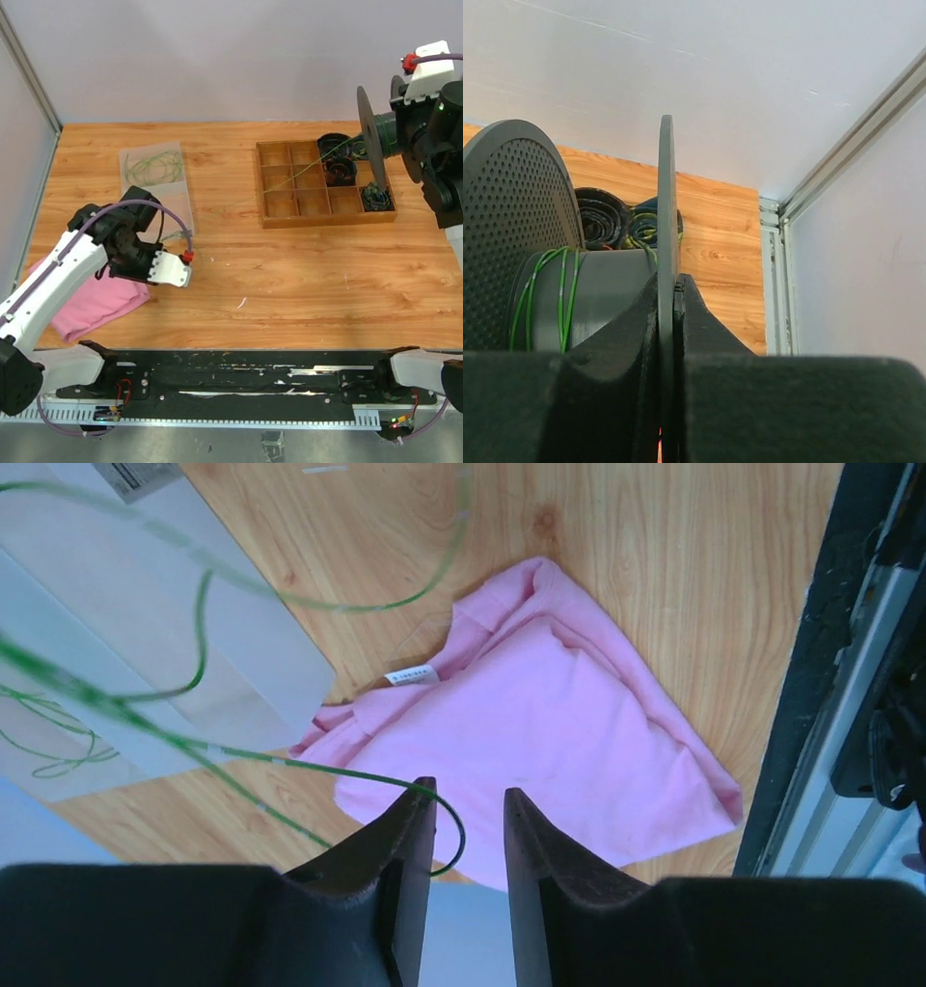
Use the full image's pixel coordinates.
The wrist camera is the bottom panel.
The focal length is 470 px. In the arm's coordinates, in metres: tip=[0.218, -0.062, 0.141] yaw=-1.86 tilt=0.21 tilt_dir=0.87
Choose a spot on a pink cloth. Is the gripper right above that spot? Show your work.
Pink cloth: pixel (545, 725)
Going straight down, the gripper lands at: (518, 608)
Offset right in the picture ≈ 0.022 m
Offset up in the picture ≈ -0.072 m
Picture right, in the arm's axes = (cos(yaw), sin(yaw)) = (cos(-1.86), sin(-1.86)) = (-0.285, -0.958)
Picture up, in the arm's axes = (-sin(yaw), cos(yaw)) = (0.958, -0.285)
Move = offset right * picture right + offset up * picture up = 0.022 * (-0.285, -0.958) + (-0.072) * (0.958, -0.285) = (-0.075, -0.001) m
Target = tip + move = (0.218, -0.062) + (-0.075, -0.001) = (0.143, -0.063) m
Distance to move = sqrt((-0.075)^2 + (-0.001)^2) = 0.075 m
Lined up (within 0.02 m)? 0.075 >= 0.02, so no
